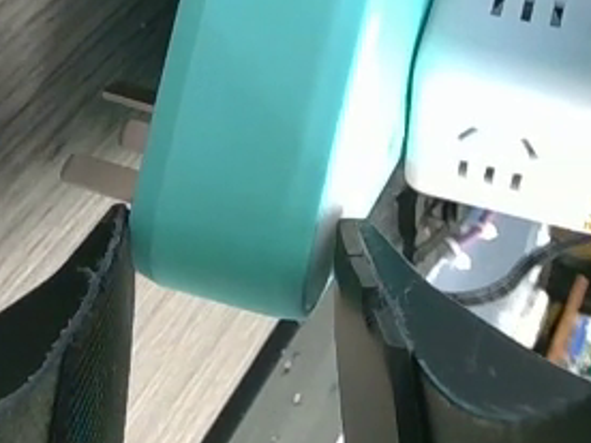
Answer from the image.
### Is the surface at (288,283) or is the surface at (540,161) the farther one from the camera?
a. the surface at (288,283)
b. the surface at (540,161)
b

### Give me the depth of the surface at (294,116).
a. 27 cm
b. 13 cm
b

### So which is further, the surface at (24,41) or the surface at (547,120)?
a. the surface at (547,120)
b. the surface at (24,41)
a

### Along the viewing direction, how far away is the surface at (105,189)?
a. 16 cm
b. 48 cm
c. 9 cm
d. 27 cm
a

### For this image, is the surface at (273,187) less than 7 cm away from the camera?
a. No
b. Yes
a

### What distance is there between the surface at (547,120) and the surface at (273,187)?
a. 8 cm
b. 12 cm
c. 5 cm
a

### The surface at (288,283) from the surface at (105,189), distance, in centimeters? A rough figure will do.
5 cm.

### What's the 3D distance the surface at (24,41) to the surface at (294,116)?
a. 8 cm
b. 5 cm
b

